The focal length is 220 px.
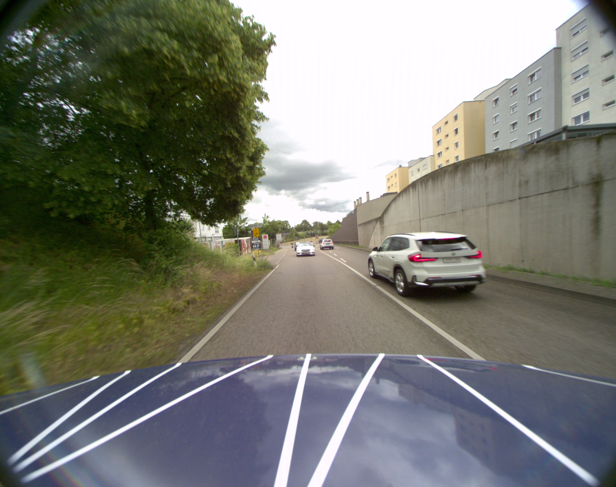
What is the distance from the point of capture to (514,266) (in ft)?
22.8

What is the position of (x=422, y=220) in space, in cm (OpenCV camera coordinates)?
(672, -151, 1286)

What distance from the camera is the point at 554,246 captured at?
228 inches

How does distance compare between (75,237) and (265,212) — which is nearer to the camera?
(75,237)

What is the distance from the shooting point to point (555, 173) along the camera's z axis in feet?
18.6

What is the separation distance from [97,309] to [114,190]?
3.20m

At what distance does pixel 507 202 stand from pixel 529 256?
1.87 metres

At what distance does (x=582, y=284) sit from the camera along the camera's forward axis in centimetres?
479

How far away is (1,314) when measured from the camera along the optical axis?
3105 mm

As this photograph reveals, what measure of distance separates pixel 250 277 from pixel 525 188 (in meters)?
10.2

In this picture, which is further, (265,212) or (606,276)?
(265,212)

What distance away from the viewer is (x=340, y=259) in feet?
45.9

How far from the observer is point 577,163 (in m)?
5.18

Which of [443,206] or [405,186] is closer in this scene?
[443,206]

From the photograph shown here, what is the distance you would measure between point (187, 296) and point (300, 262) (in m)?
11.3

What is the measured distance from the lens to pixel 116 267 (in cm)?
620

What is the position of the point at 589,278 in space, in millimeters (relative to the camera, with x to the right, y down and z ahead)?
(6543, 759, 5058)

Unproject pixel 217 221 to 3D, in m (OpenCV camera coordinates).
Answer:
(-4.15, -1.08, 9.74)

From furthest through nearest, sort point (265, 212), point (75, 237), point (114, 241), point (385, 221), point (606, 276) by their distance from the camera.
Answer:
1. point (265, 212)
2. point (385, 221)
3. point (114, 241)
4. point (75, 237)
5. point (606, 276)

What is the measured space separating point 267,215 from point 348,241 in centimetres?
2757

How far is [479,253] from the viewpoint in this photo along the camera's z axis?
4.14 meters

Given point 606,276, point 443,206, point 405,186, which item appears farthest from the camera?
point 405,186

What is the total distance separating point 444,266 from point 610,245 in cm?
395
